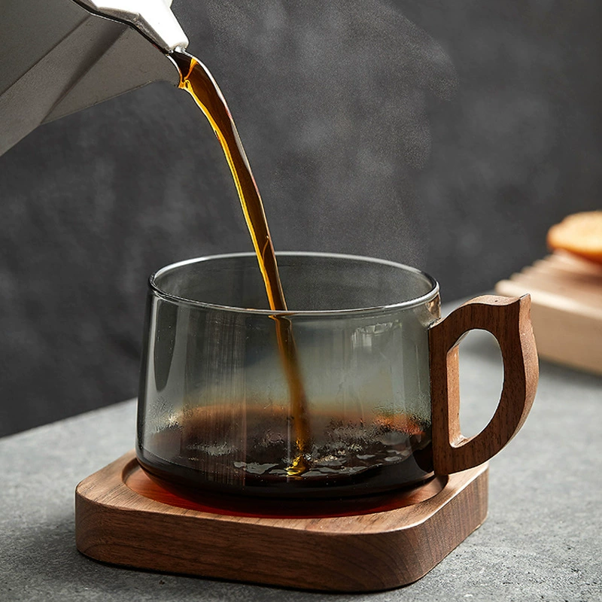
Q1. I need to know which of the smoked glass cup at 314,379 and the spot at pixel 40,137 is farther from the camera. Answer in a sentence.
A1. Between the smoked glass cup at 314,379 and the spot at pixel 40,137, the greater distance from the camera belongs to the spot at pixel 40,137.

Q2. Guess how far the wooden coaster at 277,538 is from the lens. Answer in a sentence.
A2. In camera coordinates, the wooden coaster at 277,538 has a depth of 17.4 in.

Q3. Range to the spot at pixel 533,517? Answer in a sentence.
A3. In this image, the depth of the spot at pixel 533,517 is roughly 20.5 in.

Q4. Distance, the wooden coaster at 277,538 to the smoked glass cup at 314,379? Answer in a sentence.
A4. Going straight from the wooden coaster at 277,538 to the smoked glass cup at 314,379 covers 1.9 in.

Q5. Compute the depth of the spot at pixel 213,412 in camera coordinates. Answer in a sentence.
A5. Measured from the camera, the spot at pixel 213,412 is 17.6 in away.

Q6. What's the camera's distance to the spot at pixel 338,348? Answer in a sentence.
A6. In this image, the depth of the spot at pixel 338,348 is roughly 17.5 in.

